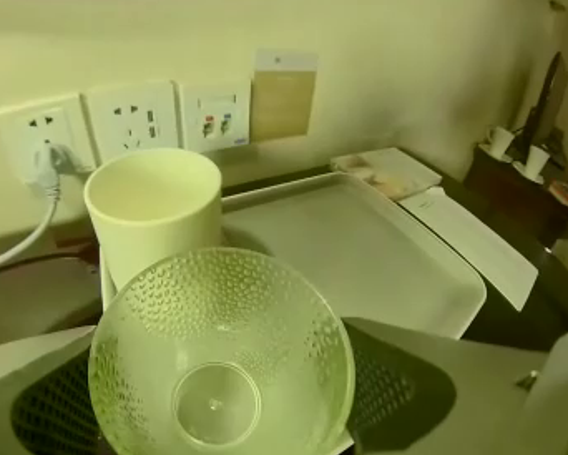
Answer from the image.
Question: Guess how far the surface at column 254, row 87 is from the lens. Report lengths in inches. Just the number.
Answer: 10.9

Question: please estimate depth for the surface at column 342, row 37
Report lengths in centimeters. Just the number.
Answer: 30.2

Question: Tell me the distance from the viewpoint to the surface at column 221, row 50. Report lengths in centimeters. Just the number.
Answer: 22.6

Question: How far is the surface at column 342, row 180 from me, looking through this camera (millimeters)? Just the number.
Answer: 345

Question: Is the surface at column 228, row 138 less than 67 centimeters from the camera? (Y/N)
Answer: Y

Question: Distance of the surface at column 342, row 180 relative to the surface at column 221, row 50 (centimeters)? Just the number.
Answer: 22.5

